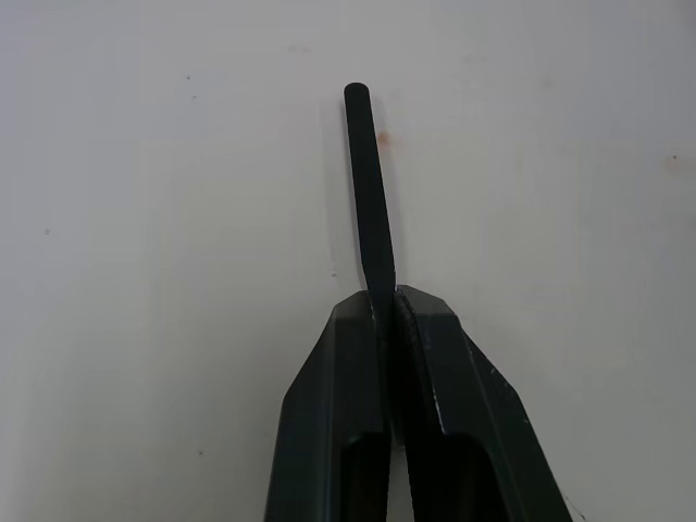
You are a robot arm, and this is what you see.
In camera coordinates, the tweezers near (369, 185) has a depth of 4 inches.
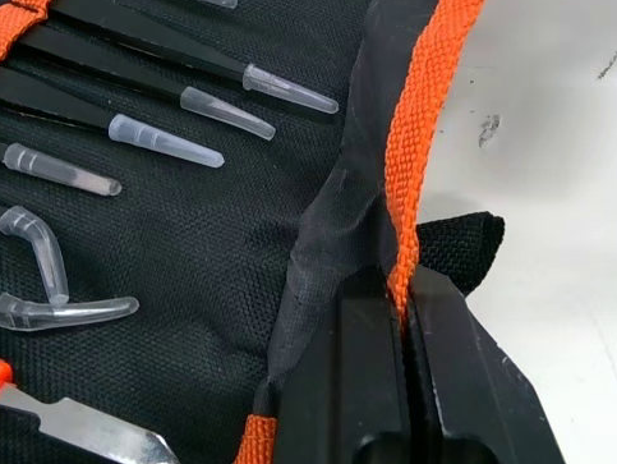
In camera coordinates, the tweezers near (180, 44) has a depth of 5 inches.
